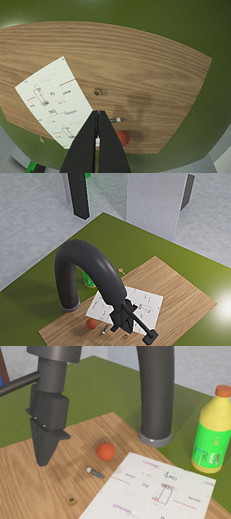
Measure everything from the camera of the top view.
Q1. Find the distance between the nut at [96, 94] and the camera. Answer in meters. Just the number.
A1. 0.237

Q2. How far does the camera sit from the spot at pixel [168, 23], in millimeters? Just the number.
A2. 174

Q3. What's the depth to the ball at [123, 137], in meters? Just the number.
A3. 0.262

